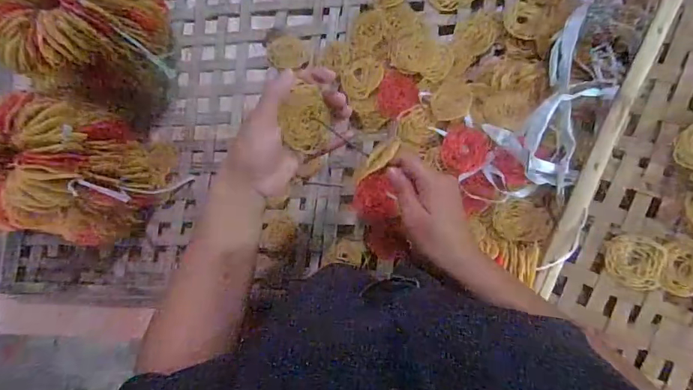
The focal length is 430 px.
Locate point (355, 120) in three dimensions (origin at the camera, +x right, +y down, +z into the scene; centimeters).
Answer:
(1.3, -11.3, 65.9)

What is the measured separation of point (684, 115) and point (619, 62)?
0.12m

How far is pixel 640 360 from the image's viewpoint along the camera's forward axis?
1.741ft

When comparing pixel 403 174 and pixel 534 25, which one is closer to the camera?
pixel 403 174

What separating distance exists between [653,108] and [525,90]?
150 millimetres

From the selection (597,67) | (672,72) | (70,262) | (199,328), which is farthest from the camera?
(70,262)

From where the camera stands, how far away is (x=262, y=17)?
70.3cm

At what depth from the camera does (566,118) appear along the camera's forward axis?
22.07 inches

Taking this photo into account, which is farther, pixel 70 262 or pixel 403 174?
pixel 70 262

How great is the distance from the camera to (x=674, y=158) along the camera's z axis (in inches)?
20.27

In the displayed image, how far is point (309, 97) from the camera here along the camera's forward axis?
434 millimetres

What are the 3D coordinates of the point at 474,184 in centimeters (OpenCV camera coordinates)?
(17.7, -1.4, 60.1)

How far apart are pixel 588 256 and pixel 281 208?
420mm

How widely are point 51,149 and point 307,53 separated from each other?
1.221 feet

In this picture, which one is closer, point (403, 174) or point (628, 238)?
point (403, 174)

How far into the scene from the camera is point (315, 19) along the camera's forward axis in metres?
0.69

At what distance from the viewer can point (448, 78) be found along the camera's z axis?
2.059 feet

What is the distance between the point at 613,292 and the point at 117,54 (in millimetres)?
726

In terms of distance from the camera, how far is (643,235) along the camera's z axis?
1.744 feet

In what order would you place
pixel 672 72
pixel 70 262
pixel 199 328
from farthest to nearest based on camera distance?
pixel 70 262 > pixel 672 72 > pixel 199 328

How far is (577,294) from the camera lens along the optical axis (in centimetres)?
55.3

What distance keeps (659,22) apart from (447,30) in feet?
0.86

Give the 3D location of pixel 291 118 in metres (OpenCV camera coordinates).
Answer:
(-0.055, -0.076, 0.431)
